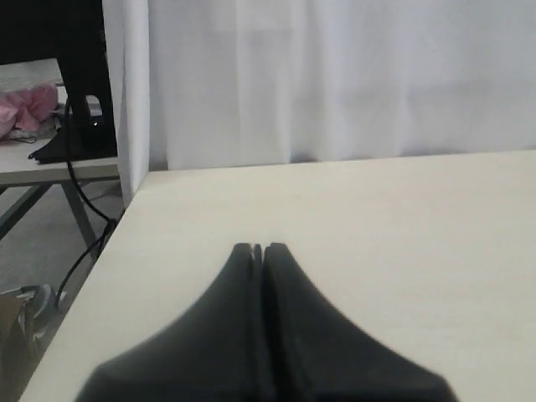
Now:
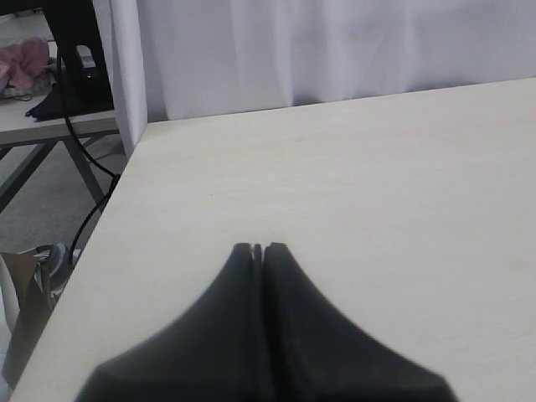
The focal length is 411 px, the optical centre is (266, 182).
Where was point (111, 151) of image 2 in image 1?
[107, 193]
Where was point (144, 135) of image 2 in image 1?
[144, 183]
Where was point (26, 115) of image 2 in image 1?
[29, 157]
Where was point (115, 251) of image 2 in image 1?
[106, 302]
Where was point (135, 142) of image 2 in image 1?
[134, 190]
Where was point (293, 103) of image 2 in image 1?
[291, 160]
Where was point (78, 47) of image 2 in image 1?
[87, 96]
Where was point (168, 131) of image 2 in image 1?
[169, 181]
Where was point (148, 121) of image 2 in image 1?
[149, 169]
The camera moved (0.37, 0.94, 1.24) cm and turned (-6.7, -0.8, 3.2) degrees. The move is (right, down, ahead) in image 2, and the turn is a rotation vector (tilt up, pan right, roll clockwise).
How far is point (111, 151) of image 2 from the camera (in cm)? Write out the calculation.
Same point in image 1: (107, 193)
Lens distortion: small
Without the rotation = (107, 193) rotated by (6.7, 0.8, -3.2) degrees = (113, 154)
Parallax in y = 154 - 151 = 3 px, too small to triangulate
Depth by eye: about 200.9 cm
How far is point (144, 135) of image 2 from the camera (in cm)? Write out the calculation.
Same point in image 1: (144, 183)
Lens distortion: small
Without the rotation = (144, 183) rotated by (6.7, 0.8, -3.2) degrees = (148, 142)
Parallax in y = 142 - 135 = 7 px, too small to triangulate
Depth by eye: about 65.6 cm
